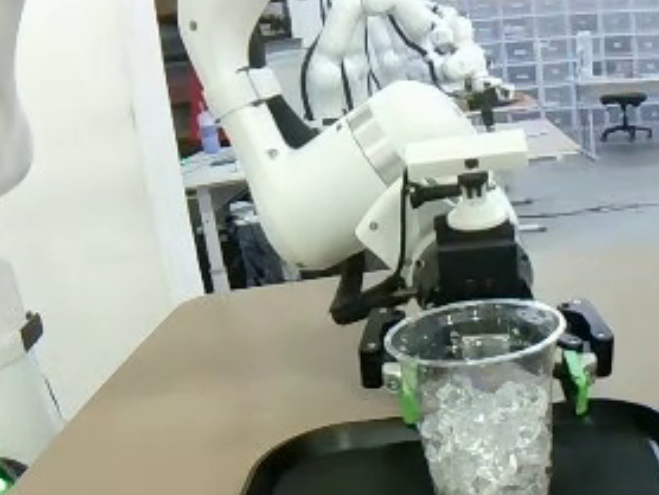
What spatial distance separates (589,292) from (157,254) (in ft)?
4.463

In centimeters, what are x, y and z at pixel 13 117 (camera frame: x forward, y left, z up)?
(87.5, 33.6, 14.4)

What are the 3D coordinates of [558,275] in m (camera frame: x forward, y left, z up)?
(0.863, -0.233, -0.027)

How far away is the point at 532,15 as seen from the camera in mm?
5453

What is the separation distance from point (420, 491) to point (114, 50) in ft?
5.313

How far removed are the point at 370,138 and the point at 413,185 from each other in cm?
11.2

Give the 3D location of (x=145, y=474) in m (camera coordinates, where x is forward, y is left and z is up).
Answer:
(0.565, 0.128, -0.150)

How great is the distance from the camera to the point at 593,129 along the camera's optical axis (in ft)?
18.295

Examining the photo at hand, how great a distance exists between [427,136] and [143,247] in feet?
4.799

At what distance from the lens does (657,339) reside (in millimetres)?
642

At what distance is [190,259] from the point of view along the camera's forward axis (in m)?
2.207

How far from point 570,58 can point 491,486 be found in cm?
544.3

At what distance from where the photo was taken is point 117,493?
21.33 inches

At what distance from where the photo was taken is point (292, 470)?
519 millimetres

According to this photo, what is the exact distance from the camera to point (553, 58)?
5.457m

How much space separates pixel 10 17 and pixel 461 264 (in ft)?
1.795

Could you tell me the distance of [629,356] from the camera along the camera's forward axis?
0.621 m

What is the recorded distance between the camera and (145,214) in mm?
1968
